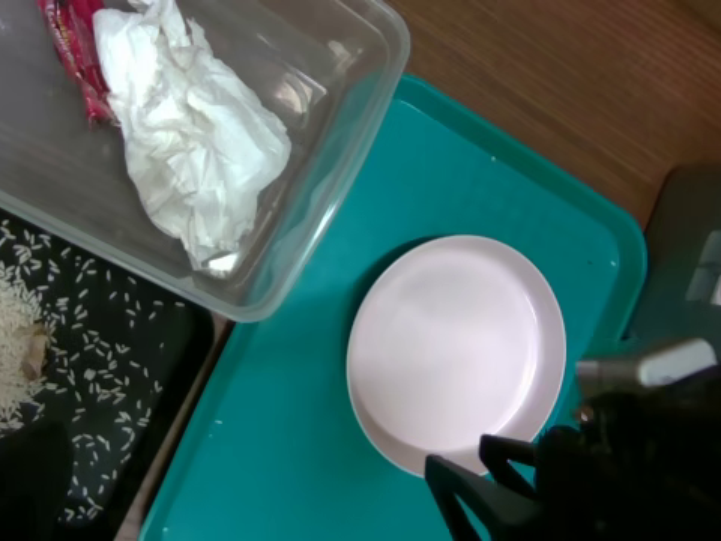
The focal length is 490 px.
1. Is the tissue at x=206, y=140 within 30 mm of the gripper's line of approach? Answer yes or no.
No
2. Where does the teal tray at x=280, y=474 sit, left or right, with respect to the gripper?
left
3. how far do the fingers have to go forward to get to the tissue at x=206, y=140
23.5 cm.
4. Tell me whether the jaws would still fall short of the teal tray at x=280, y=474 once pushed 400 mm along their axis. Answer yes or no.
No
